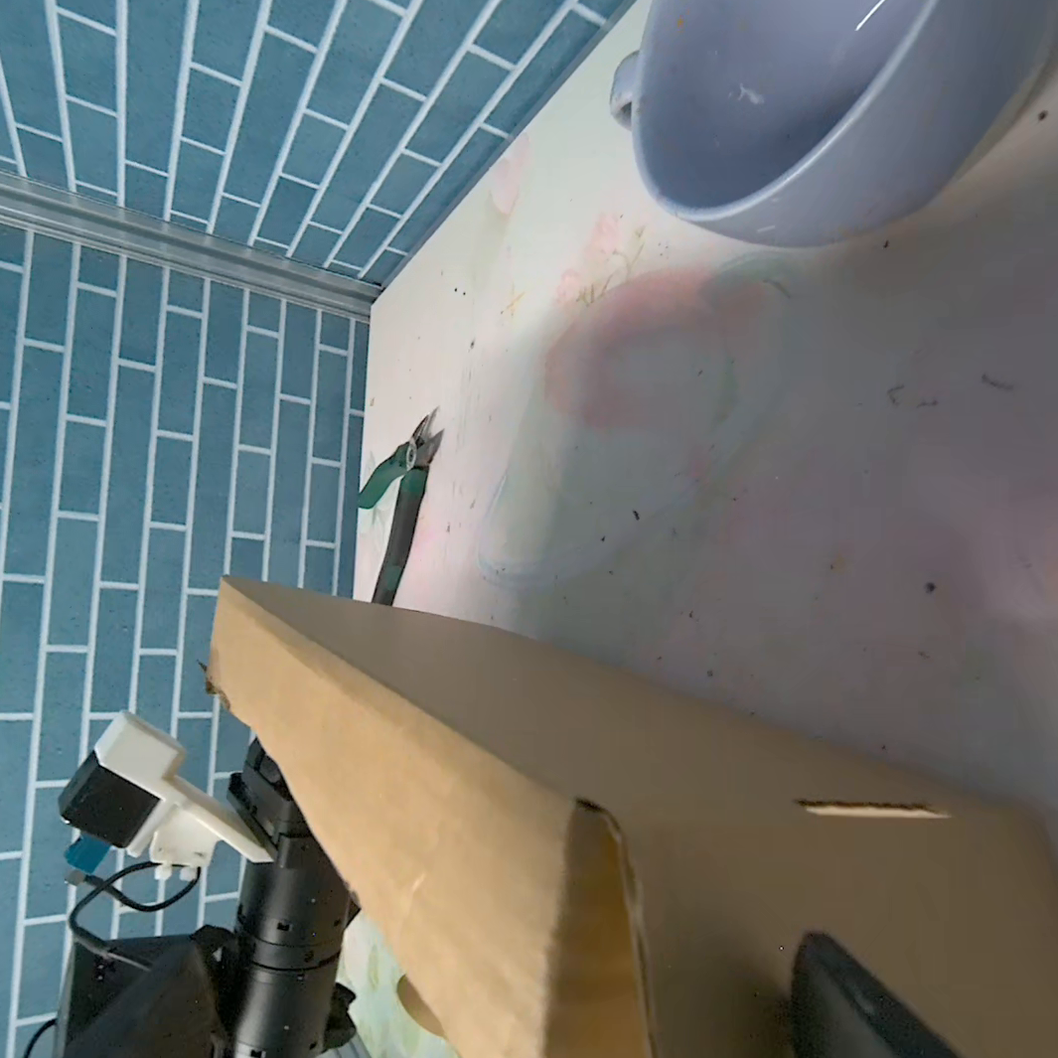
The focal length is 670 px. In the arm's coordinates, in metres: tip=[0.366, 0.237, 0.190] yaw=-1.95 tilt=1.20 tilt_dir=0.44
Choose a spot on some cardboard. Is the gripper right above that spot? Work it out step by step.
Cardboard: at (595, 846)
Going straight down, the gripper lands at: (507, 964)
Gap right in the image ≈ 0.014 m
Gap up in the image ≈ 0.016 m
Image right, in the arm's axes = (cos(yaw), sin(yaw)) = (cos(-1.95), sin(-1.95)) = (-0.370, -0.929)
Image up, in the arm's axes = (-sin(yaw), cos(yaw)) = (0.929, -0.370)
Move = gap right × image right + gap up × image up = 0.014 × (-0.370, -0.929) + 0.016 × (0.929, -0.370) = (0.010, -0.019) m
Target = tip + move = (0.366, 0.237) + (0.010, -0.019) = (0.376, 0.218) m
Distance to move = √(0.010² + (-0.019)²) = 0.021 m
Lined up (within 0.02 m)? 0.021 ≥ 0.02, so no
